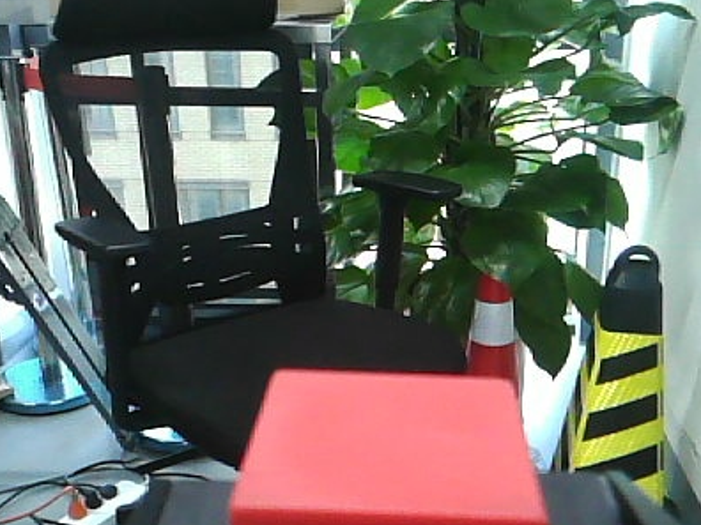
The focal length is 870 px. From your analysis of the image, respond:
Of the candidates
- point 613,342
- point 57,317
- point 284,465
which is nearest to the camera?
point 284,465

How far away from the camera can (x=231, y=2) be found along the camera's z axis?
5.205 feet

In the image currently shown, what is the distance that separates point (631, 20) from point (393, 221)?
607mm

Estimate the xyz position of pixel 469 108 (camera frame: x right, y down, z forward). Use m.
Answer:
(0.245, -0.316, 1.810)

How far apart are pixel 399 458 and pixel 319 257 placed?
1.617m

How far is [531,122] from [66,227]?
1029 mm

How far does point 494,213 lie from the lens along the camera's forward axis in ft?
5.510

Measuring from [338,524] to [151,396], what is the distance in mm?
1307

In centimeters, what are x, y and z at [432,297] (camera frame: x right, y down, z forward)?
(16.8, 7.2, 178.4)

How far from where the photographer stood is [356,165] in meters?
2.084

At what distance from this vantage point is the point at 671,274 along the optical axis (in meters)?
1.806

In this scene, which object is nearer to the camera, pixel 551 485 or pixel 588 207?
pixel 551 485

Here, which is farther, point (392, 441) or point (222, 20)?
point (222, 20)

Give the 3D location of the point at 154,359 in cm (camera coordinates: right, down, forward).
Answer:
(-32.0, 16.0, 144.4)

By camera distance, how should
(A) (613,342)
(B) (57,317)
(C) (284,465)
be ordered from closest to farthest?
(C) (284,465) < (A) (613,342) < (B) (57,317)

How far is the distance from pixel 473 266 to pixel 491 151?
26.3 cm

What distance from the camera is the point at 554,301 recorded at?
5.811 ft

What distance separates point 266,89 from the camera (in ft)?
5.695

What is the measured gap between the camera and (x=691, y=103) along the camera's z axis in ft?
5.678

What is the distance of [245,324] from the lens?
159.2 cm

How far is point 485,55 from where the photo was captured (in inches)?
67.15

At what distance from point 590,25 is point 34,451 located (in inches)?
61.47
